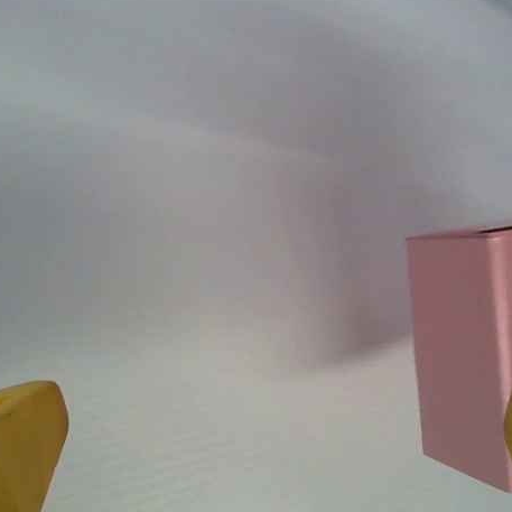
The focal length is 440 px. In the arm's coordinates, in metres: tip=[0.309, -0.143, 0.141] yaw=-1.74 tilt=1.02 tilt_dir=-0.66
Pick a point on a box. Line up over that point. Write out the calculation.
Box: at (491, 355)
Spot straight below the gripper: (115, 414)
Gap right in the picture: about 0.097 m
Gap up in the picture: about 0.020 m
Picture right, in the arm's axes = (cos(yaw), sin(yaw)) = (cos(-1.74), sin(-1.74)) = (-0.168, -0.986)
Picture up, in the arm's axes = (-sin(yaw), cos(yaw)) = (0.986, -0.168)
Move = gap right * picture right + gap up * picture up = 0.097 * (-0.168, -0.986) + 0.020 * (0.986, -0.168) = (0.003, -0.099) m
Goal = tip + move = (0.309, -0.143) + (0.003, -0.099) = (0.312, -0.242) m
Distance to move = sqrt(0.003^2 + (-0.099)^2) = 0.099 m
Lined up to begin with (within 0.02 m)? 0.099 >= 0.02, so no
